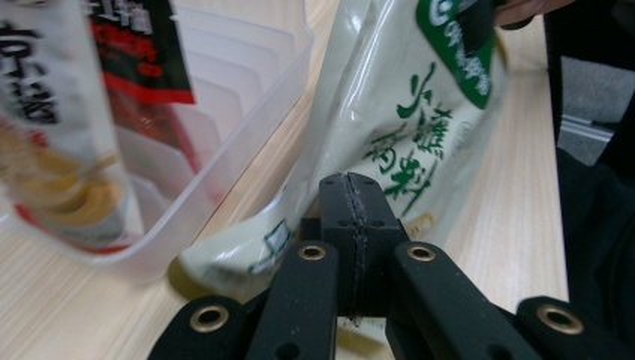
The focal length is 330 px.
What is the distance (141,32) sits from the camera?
13.4cm

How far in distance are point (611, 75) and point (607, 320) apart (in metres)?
1.689

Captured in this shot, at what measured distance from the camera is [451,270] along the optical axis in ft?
0.219

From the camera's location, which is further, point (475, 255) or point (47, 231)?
point (475, 255)

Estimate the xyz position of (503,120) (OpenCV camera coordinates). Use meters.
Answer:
(0.159, -0.051, 0.276)

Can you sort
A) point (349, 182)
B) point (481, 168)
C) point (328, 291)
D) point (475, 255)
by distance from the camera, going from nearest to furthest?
point (328, 291) → point (349, 182) → point (475, 255) → point (481, 168)

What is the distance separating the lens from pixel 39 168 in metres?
0.137

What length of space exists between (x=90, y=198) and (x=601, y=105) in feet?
5.558

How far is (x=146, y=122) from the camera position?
0.174 m

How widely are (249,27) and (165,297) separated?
0.719 feet

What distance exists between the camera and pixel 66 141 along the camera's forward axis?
0.130 m

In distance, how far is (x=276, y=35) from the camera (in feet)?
0.886

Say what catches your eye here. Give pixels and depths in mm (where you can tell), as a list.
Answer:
- white packet (53, 128): 126 mm
- red packet (143, 51): 139 mm
- clear tray (247, 96)
- green-printed pouch (405, 128)

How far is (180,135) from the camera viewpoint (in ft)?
0.601

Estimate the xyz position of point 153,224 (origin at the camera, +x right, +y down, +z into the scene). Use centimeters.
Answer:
(-8.4, 2.2, 16.5)

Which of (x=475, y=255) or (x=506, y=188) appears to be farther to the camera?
(x=506, y=188)

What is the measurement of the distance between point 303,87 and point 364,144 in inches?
6.73

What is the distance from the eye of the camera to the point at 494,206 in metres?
0.223
